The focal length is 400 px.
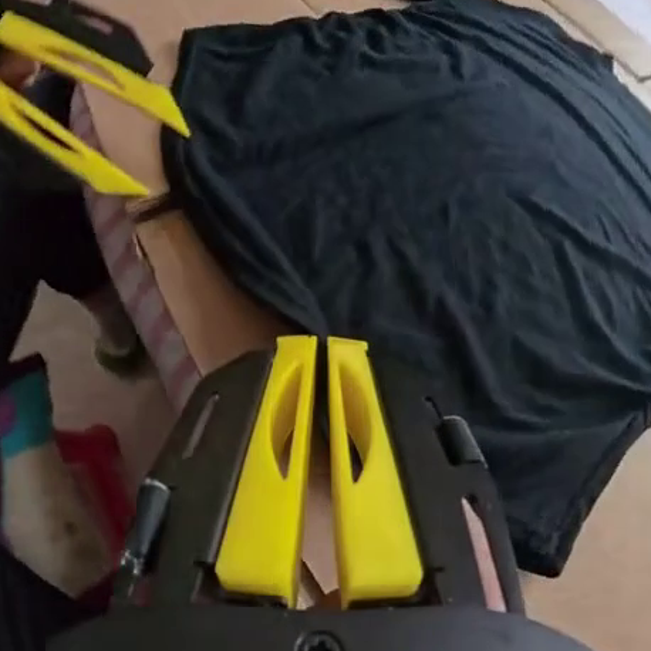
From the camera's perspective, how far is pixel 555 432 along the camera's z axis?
1.039 feet

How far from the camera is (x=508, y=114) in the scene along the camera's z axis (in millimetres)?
486

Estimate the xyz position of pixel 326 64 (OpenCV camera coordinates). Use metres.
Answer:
(0.003, -0.340, 0.466)

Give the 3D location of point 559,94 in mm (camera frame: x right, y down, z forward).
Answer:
(382, -379, 536)

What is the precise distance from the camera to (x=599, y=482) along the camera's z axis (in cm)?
29.9

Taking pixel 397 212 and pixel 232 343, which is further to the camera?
pixel 397 212

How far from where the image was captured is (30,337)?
1192 mm

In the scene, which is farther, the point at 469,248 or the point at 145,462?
the point at 145,462

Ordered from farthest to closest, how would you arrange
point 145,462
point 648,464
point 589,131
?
1. point 145,462
2. point 589,131
3. point 648,464

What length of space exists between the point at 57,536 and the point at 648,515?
2.679 feet

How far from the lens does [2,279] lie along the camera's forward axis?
0.497m

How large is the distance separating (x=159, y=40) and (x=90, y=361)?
1.059m

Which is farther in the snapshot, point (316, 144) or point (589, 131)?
point (589, 131)

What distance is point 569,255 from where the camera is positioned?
1.306 ft

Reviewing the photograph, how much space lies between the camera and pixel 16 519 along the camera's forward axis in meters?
0.494

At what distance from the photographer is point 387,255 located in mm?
375

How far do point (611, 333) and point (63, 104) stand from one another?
80.2 cm

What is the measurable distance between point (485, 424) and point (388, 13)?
0.616 m

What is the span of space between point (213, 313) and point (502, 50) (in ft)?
2.124

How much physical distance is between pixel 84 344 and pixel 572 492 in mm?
1393

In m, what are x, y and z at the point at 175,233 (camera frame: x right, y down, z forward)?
(-0.145, -0.090, 0.370)

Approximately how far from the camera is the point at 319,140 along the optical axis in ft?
1.371

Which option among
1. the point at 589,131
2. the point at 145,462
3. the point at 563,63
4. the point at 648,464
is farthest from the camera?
the point at 145,462
